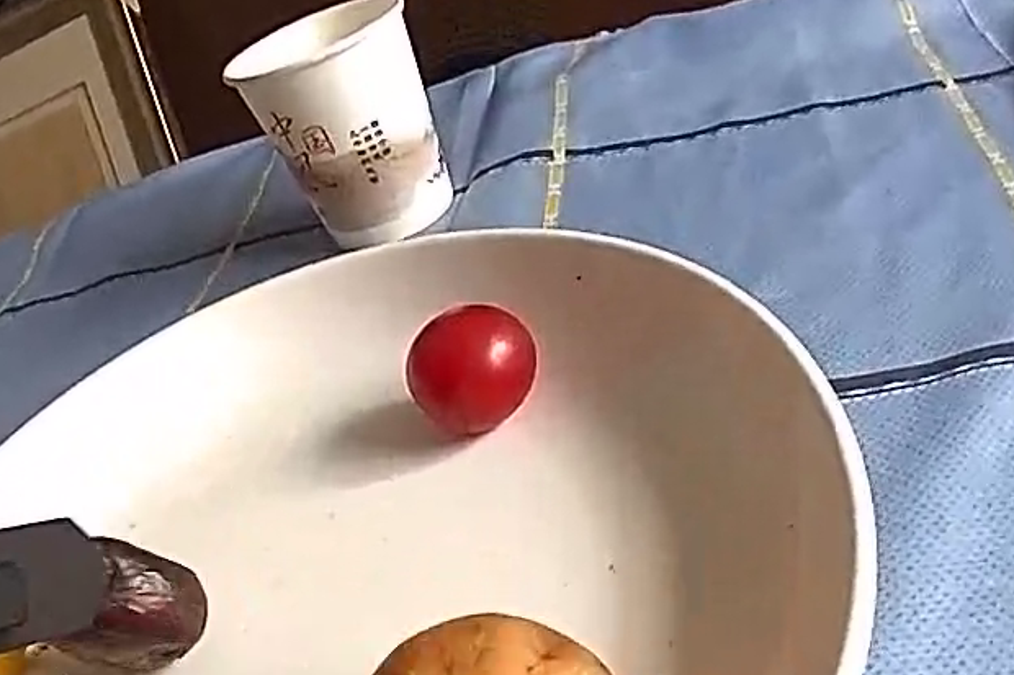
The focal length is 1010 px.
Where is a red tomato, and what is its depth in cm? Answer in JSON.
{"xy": [478, 355], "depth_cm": 24.7}
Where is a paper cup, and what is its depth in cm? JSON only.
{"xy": [332, 89], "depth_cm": 34.2}
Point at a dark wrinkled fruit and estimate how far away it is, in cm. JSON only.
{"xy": [151, 620], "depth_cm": 22.2}
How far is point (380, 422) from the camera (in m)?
0.283
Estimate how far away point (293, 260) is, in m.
0.411
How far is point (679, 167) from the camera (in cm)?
34.3
